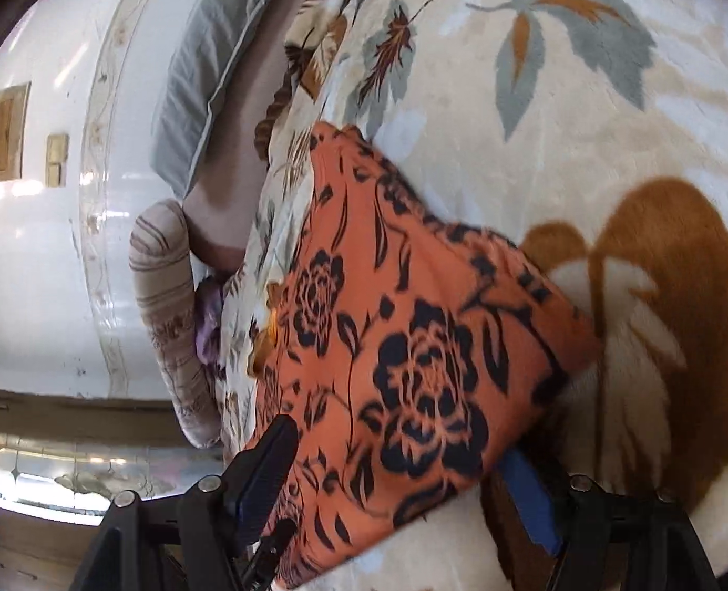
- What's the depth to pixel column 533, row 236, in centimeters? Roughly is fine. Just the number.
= 10
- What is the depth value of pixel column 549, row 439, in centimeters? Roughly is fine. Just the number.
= 9
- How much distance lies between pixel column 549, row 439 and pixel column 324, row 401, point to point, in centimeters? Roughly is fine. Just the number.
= 13
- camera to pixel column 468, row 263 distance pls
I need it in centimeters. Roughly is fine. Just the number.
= 10
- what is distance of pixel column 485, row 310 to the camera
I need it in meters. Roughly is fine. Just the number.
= 0.09
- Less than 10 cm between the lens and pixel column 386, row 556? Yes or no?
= No
